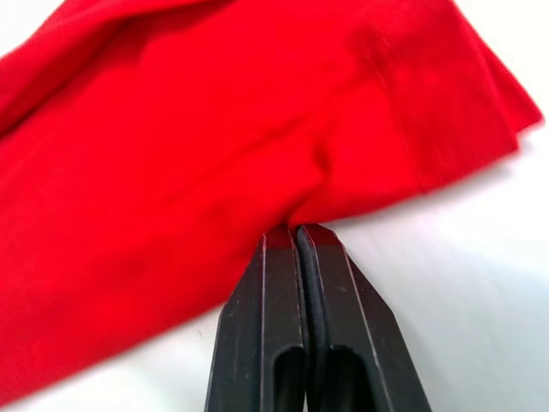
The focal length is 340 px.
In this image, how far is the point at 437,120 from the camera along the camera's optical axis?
0.08m

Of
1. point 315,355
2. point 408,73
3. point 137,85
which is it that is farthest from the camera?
point 137,85

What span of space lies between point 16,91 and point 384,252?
0.16m

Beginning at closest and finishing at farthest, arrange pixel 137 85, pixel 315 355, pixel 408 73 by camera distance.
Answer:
pixel 315 355 → pixel 408 73 → pixel 137 85

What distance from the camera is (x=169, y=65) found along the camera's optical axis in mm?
123

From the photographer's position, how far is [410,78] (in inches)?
3.28

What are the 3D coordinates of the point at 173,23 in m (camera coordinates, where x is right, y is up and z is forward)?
(-0.036, 0.066, 0.122)

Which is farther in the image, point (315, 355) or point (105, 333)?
point (105, 333)

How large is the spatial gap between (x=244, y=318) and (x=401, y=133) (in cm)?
5.9

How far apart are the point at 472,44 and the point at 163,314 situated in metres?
0.11

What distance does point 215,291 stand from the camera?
10.0 centimetres

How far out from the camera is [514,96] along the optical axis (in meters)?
0.07

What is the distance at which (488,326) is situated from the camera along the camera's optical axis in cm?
8.0

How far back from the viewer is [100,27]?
0.13 metres

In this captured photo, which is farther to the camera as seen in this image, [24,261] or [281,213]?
[24,261]

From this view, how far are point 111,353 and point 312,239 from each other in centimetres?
8.5

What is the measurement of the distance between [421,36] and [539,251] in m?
0.06

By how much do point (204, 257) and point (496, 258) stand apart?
0.252ft

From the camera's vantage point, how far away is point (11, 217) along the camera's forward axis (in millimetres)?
145

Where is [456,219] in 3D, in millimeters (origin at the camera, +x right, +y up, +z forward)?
(45, -3, 83)

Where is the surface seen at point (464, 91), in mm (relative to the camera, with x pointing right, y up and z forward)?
(44, 27, 78)

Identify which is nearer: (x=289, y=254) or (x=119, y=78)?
(x=289, y=254)

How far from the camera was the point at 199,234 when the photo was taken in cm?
10.3
